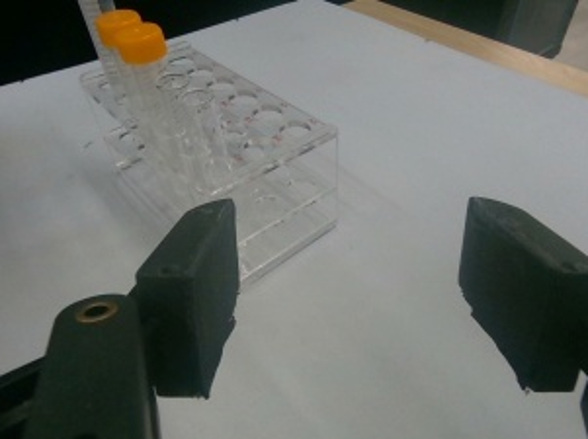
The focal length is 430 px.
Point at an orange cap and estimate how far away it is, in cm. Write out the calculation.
Pixel: (137, 39)
Opposite edges: (120, 49), (163, 38)
Size in pixels = √((163 − 120)² + (49 − 38)²) = 44 px
Actual size ≈ 1.9 cm
Distance = focal length × actual size ÷ size in pixels = 430 × 1.9 ÷ 44 = 18.6 cm
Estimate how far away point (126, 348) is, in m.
0.061
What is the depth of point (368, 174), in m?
0.309
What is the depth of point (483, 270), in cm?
9.2
